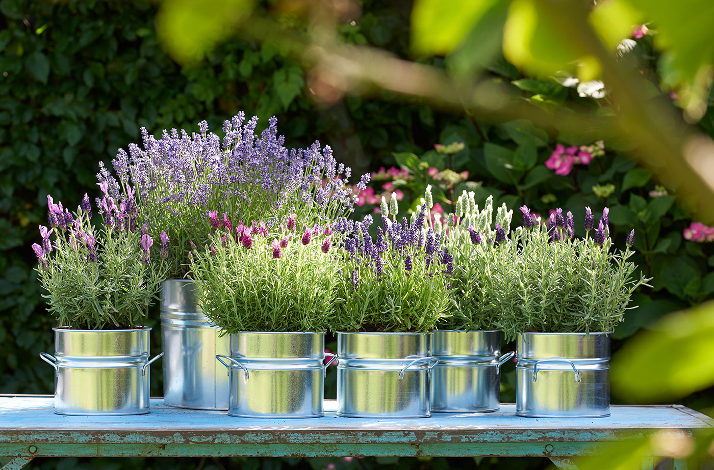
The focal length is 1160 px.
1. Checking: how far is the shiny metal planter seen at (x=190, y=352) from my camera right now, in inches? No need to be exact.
~71 in
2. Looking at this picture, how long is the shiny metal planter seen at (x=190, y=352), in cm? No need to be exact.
~20 cm
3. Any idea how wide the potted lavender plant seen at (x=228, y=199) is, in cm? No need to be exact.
~40 cm
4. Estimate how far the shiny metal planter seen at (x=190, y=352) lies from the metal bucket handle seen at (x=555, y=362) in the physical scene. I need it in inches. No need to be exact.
~22 in
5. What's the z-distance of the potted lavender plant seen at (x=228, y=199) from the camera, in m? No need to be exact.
~1.88 m
